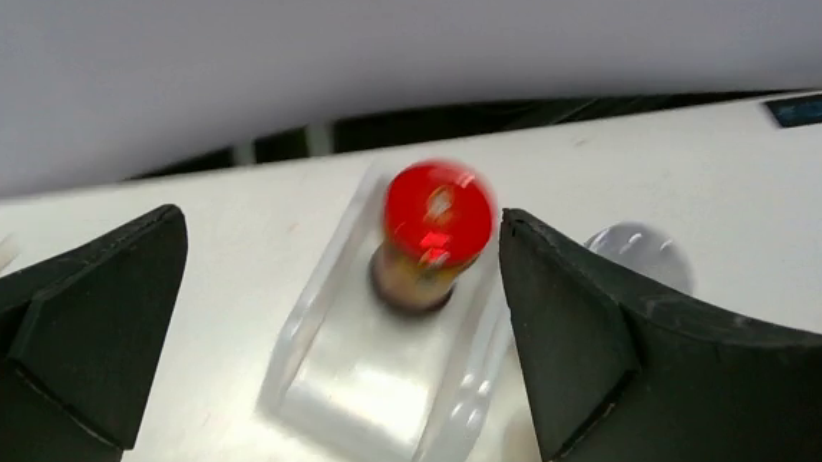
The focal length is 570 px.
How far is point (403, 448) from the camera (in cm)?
38.1
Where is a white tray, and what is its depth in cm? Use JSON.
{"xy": [389, 388], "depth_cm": 40.2}
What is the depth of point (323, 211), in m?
0.475
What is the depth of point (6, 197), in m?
0.474
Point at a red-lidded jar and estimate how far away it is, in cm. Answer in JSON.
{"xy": [439, 214], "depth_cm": 32.5}
